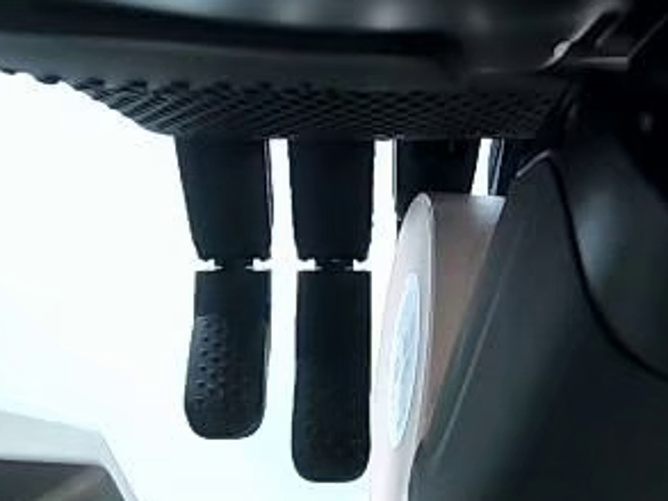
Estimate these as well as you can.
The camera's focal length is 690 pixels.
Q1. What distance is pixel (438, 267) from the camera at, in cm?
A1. approx. 10.7 cm

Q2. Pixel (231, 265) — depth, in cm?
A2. approx. 15.3 cm

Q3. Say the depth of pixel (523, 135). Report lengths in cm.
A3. approx. 8.2 cm

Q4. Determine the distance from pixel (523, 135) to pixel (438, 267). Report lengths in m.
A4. approx. 0.031 m

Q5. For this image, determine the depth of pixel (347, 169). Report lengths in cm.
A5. approx. 13.5 cm

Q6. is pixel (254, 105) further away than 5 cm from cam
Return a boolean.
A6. true

